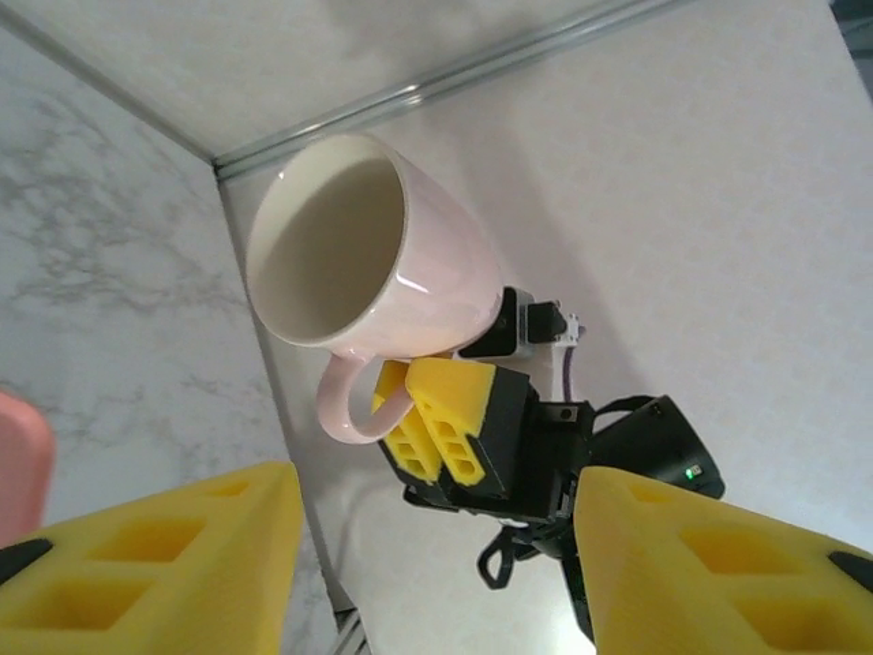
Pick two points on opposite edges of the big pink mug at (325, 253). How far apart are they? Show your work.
Physical size ≈ 9.4 cm
Endpoints: (265, 197), (432, 354)
Apparent size = √((432 - 265)² + (354 - 197)²) = 229 px
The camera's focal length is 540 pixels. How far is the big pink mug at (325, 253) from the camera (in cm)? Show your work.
Depth = focal length · physical size / apparent size = 540 · 9.4 / 229 = 22.2 cm
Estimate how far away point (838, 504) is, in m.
0.711
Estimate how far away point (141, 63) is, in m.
0.619
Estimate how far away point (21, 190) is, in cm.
44.0
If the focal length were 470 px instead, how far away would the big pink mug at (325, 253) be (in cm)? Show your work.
Depth = focal length · physical size / apparent size = 470 · 9.4 / 229 = 19.3 cm
